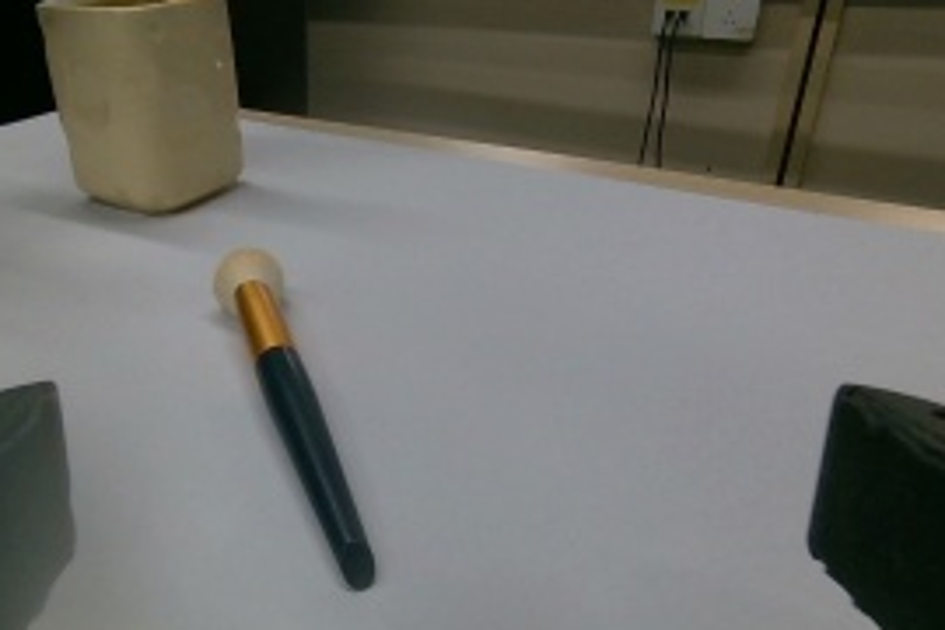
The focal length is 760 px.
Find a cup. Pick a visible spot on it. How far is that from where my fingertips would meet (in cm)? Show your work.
Where the fingertips would meet: at (429, 400), depth ≈ 11.2 cm
Cup: at (145, 96), depth ≈ 38.9 cm
Ahead = object depth - fingertip depth = 38.9 - 11.2 = 27.7 cm
Right of the fingertips ≈ -12.4 cm
Down from the fingertips ≈ -14.0 cm
Distance = √(ahead² + right² + down²) = √(27.7² + (-12.4)² + (-14.0)²) = 33.4 cm
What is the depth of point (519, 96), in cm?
156.6
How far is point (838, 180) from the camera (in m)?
1.350
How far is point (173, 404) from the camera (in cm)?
26.4
